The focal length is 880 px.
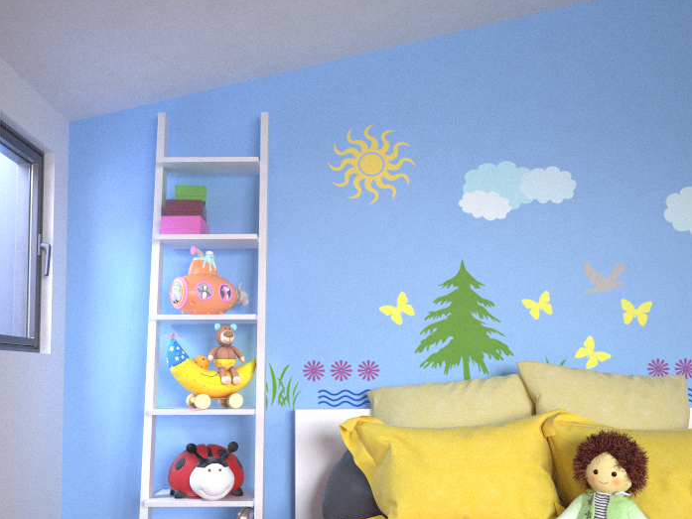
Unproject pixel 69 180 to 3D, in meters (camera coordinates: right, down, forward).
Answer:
(-1.00, -0.29, 3.17)

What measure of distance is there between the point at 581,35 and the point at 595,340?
1116 millimetres

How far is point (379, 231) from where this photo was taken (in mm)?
3162

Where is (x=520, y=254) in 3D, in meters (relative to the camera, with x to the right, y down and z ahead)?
(0.62, -0.02, 3.16)

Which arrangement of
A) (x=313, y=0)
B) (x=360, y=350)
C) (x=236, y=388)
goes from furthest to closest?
(x=360, y=350) > (x=236, y=388) > (x=313, y=0)

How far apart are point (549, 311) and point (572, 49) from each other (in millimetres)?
964

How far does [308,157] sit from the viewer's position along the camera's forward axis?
3.19m

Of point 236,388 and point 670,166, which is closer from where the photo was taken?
point 236,388

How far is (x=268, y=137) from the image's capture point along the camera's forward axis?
3125mm

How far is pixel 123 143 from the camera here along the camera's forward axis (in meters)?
3.19

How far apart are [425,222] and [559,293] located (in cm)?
54

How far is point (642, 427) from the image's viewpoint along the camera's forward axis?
8.87 ft

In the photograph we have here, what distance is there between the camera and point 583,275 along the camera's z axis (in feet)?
10.3

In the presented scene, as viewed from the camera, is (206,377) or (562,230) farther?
(562,230)

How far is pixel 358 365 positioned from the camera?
3.10m

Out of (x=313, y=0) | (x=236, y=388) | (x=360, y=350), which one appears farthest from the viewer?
(x=360, y=350)

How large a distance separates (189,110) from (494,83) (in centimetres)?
112

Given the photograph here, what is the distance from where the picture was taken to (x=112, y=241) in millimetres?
3146

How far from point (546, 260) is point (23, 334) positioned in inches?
71.4

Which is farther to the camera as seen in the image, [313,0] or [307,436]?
[307,436]

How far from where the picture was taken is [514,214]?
3175 millimetres

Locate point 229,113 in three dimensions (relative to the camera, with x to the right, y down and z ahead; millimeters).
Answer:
(-422, -528, 3213)

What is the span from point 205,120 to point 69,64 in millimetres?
603
